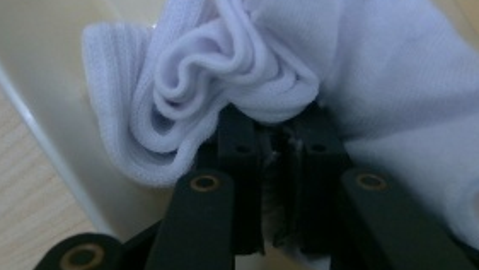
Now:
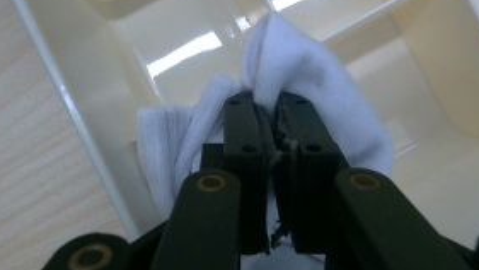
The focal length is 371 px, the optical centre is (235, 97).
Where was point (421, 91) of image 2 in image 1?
[441, 2]
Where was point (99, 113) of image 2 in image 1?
[38, 61]
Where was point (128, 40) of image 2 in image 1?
out of view
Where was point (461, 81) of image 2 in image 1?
out of view
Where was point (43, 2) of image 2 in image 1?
out of view
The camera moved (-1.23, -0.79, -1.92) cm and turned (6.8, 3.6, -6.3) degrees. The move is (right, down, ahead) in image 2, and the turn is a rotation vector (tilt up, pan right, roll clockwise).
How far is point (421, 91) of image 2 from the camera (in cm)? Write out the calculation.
Match in image 1: (441, 2)
Lens distortion: small
Without the rotation = (441, 2) rotated by (-6.8, -3.6, 6.3) degrees = (414, 70)
Parallax in y = 70 − 91 = -21 px
Pixels from centre = 70 − 97 = -27 px
Depth = (focal length × move down − pixels from centre × move ahead) ÷ parallax = (371 × (-0.79) − (-27) × (-1.92)) ÷ (-21) = (-293.09 − 51.84) ÷ (-21) = -344.93 ÷ (-21) = 16.4 cm
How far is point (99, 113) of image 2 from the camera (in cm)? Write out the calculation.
Match in image 1: (38, 61)
Lens distortion: small
Without the rotation = (38, 61) rotated by (-6.8, -3.6, 6.3) degrees = (12, 81)
Parallax in x = 12 − 99 = -87 px
Pixels from centre = 12 − 235 = -223 px
Depth = (focal length × move right − pixels from centre × move ahead) ÷ parallax = (371 × (-1.23) − (-223) × (-1.92)) ÷ (-87) = (-456.33 − 428.16) ÷ (-87) = -884.49 ÷ (-87) = 10.2 cm
